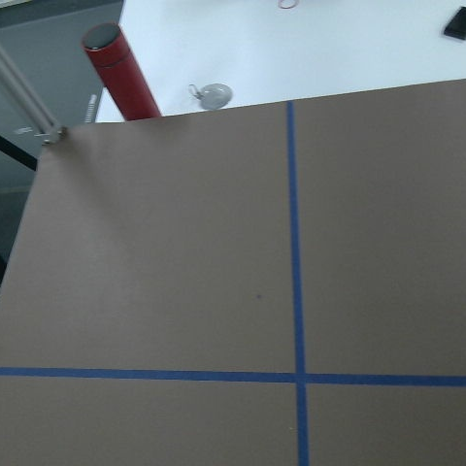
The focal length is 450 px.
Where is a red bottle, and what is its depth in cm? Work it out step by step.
Pixel: (123, 77)
Endpoints: (103, 83), (138, 66)
Apparent size = sqrt((138 - 103)**2 + (83 - 66)**2) = 39 px
Physical size ~ 5.7 cm
Depth = focal length * physical size / apparent size = 450 * 5.7 / 39 = 65.8 cm
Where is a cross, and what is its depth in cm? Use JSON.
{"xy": [300, 379], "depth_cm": 46.3}
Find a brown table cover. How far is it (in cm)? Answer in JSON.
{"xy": [155, 253], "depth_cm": 57.8}
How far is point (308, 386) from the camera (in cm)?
45.8
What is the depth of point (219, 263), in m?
0.550
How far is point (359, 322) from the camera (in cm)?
47.6
